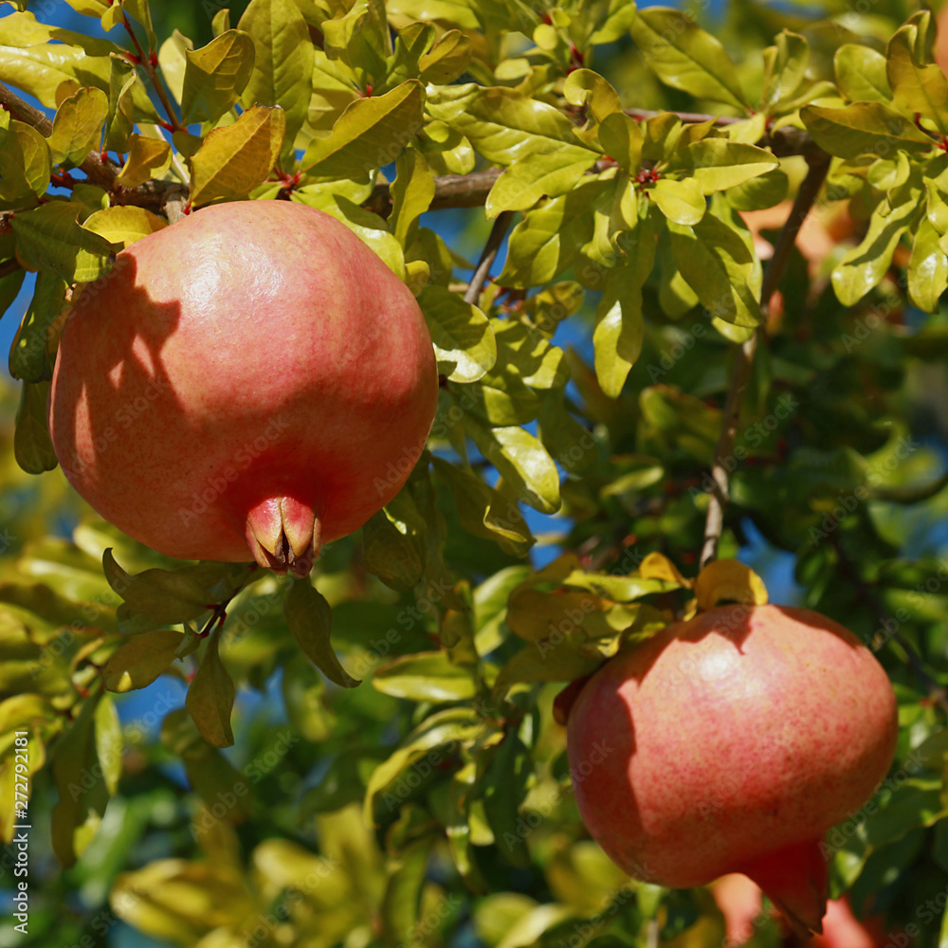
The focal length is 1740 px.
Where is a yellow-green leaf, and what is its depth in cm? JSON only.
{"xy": [368, 134], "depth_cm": 45.1}
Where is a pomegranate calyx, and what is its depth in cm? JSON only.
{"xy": [794, 884], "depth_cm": 48.6}
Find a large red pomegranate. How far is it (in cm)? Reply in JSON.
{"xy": [243, 386], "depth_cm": 38.9}
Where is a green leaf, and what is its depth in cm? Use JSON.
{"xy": [623, 313], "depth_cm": 48.5}
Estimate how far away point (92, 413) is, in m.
0.402
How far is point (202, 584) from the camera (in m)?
0.455
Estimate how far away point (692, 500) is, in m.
0.661
